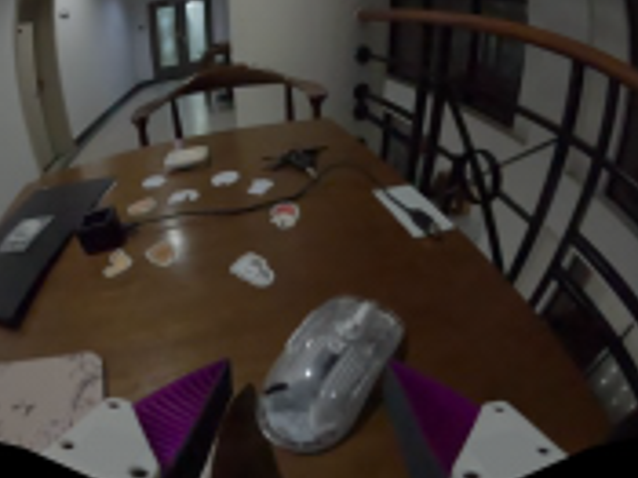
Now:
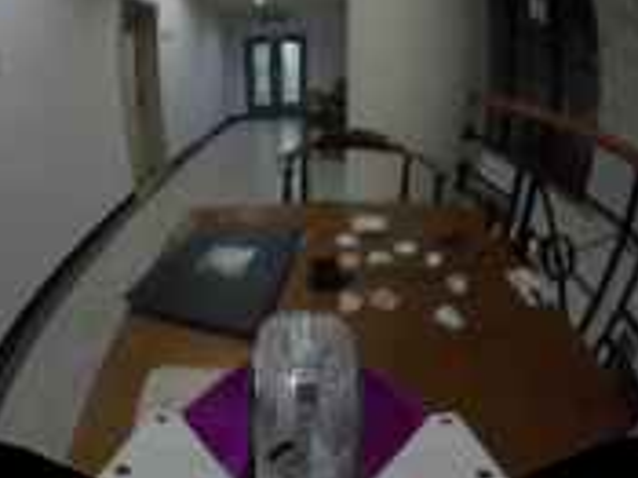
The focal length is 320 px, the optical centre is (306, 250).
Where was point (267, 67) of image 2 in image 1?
[172, 28]
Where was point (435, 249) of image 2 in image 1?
[265, 175]
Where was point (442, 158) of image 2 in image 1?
[330, 82]
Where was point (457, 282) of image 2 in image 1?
[283, 215]
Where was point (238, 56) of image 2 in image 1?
[142, 22]
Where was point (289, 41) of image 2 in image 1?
[194, 0]
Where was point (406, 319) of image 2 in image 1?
[188, 278]
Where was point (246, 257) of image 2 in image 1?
[41, 226]
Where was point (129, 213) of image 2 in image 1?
hidden
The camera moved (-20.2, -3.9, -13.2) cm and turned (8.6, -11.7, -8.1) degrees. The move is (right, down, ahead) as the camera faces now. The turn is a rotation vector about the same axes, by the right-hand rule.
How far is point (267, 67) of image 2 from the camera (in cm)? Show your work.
Match in image 1: (172, 28)
Lens distortion: too large to triangulate
Depth by eye ≈ 606.5 cm
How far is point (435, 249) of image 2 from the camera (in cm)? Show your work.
Match in image 1: (265, 175)
Lens distortion: too large to triangulate
Depth by eye ≈ 58.8 cm
